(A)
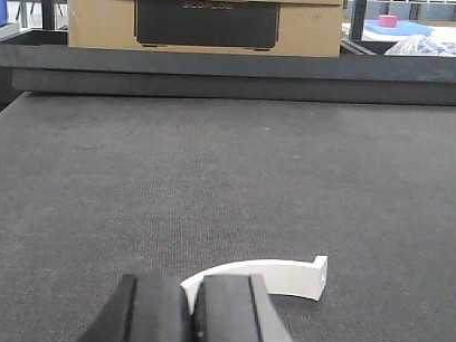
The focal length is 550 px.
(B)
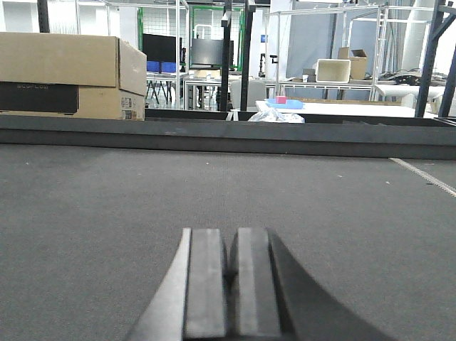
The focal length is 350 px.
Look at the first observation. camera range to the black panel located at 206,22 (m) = 0.910
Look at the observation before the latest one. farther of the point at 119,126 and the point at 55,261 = point at 119,126
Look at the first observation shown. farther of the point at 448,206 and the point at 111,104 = point at 111,104
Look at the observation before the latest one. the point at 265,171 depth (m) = 0.639
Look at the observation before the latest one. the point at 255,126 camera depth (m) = 0.800
